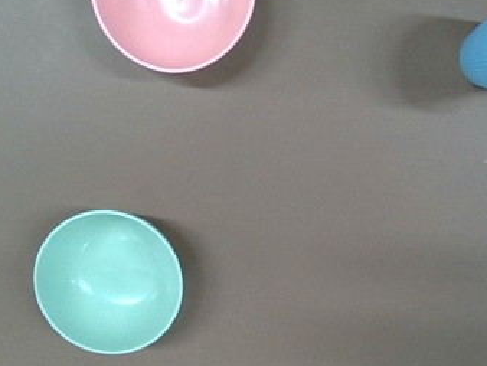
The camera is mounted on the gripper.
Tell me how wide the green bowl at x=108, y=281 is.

13.6 cm

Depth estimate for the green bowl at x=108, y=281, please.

55.0 cm

